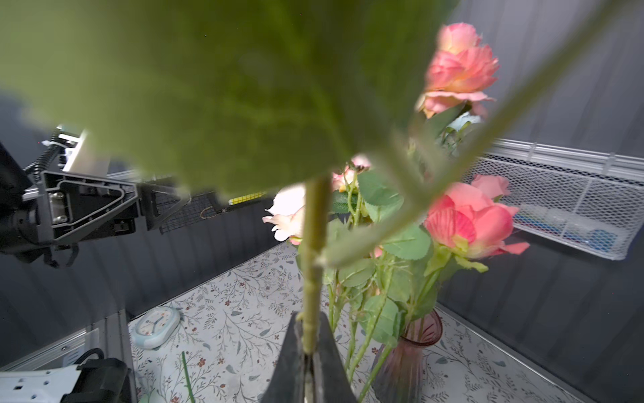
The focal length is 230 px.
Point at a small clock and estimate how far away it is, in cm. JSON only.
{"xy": [157, 323], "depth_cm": 60.4}
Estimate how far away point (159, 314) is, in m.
0.628
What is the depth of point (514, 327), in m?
0.567
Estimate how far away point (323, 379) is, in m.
0.062
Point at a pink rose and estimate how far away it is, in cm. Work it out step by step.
Location: (473, 220)
Opposite edges: (464, 257), (492, 201)
Size in the image = sqrt((492 - 464)**2 + (257 - 201)**2) = 63 px
True size ~ 5.0 cm
Distance = focal length * true size / size in the image = 230 * 5.0 / 63 = 18.3 cm
